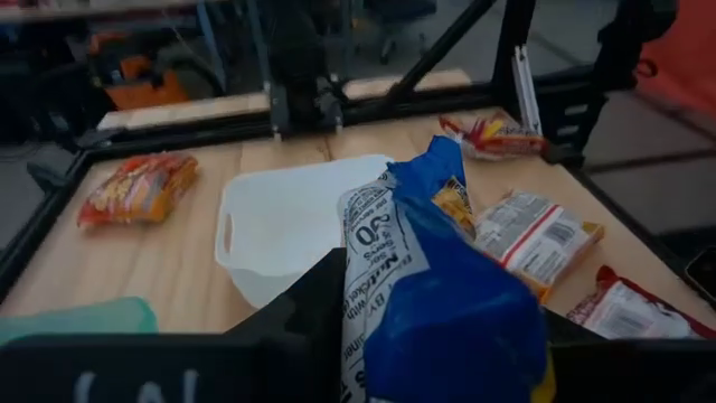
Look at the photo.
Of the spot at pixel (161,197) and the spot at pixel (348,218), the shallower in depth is the spot at pixel (348,218).
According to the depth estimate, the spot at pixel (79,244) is 18.2 inches from the camera.
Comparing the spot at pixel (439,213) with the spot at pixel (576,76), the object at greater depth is the spot at pixel (576,76).
